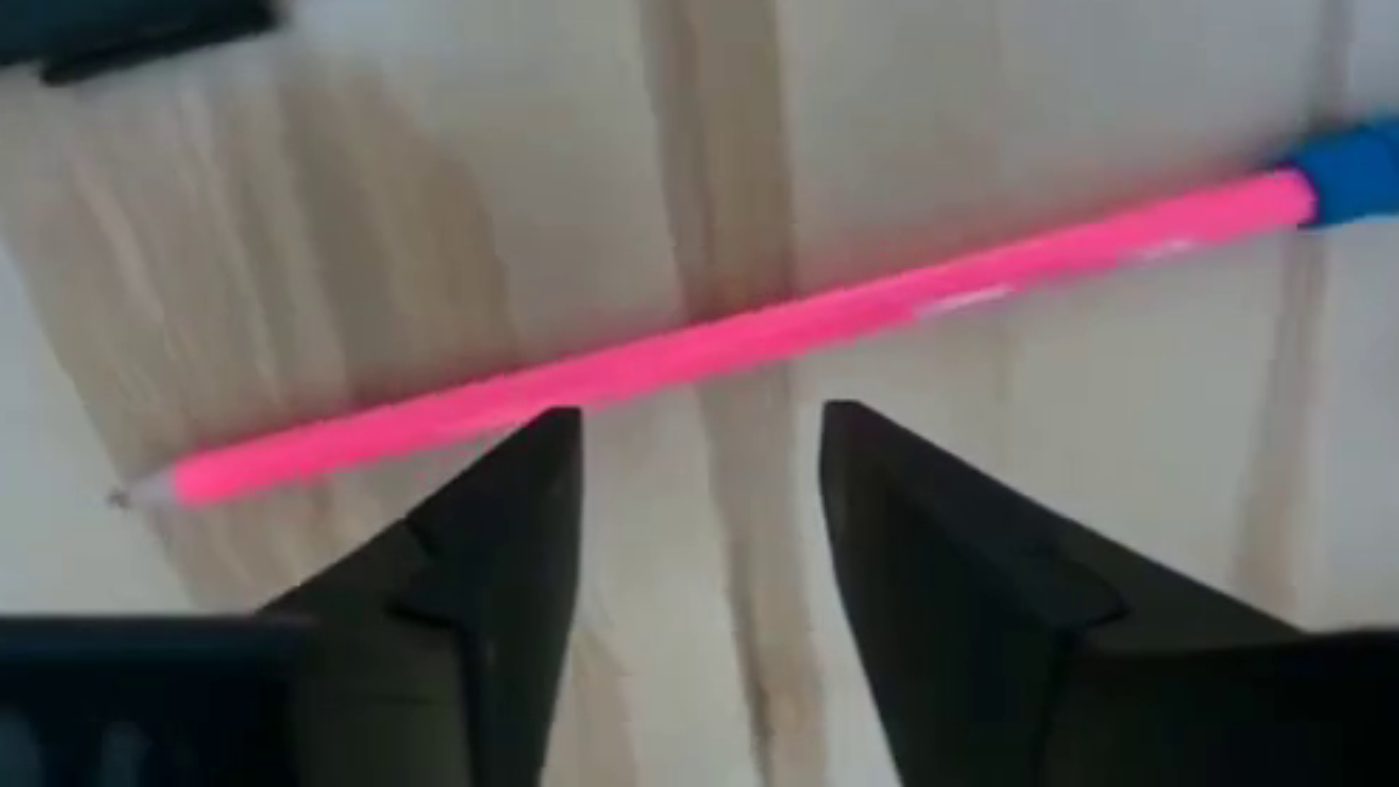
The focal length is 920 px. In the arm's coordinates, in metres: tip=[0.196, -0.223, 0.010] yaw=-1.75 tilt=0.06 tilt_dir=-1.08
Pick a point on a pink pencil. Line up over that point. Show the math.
Pink pencil: pixel (700, 338)
Going straight down, the gripper lands at: (691, 391)
Error right in the image ≈ 0.002 m
Error up in the image ≈ 0.008 m
Image right, in the arm's axes = (cos(yaw), sin(yaw)) = (cos(-1.75), sin(-1.75)) = (-0.178, -0.984)
Image up, in the arm's axes = (-sin(yaw), cos(yaw)) = (0.984, -0.178)
Move = error right × image right + error up × image up = 0.002 × (-0.178, -0.984) + 0.008 × (0.984, -0.178) = (0.008, -0.003) m
New position = tip + move = (0.196, -0.223) + (0.008, -0.003) = (0.204, -0.226) m
Distance to move = √(0.008² + (-0.003)²) = 0.009 m
Lined up already (within 0.02 m)? 0.009 < 0.02, so yes
